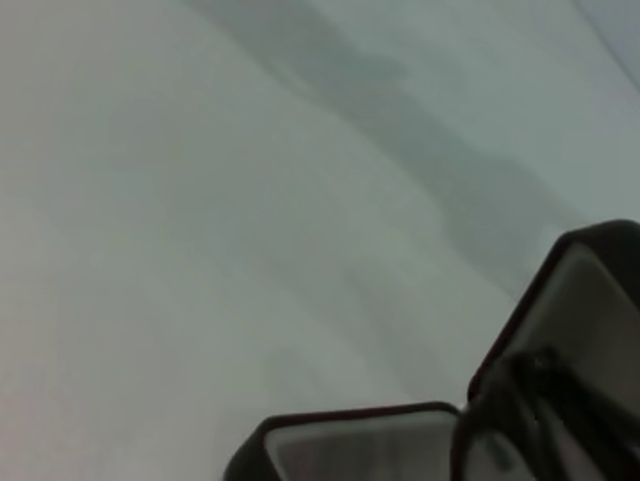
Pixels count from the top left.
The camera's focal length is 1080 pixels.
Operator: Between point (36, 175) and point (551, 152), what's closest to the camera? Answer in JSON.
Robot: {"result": "point (36, 175)"}
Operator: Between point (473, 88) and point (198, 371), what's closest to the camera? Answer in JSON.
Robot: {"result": "point (198, 371)"}
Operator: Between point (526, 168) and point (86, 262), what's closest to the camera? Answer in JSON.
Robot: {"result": "point (86, 262)"}
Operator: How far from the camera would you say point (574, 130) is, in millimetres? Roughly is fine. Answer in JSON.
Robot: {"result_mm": 482}
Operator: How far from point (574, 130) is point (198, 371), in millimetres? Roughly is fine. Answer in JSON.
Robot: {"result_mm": 297}
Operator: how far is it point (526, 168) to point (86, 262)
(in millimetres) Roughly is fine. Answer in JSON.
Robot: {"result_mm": 227}
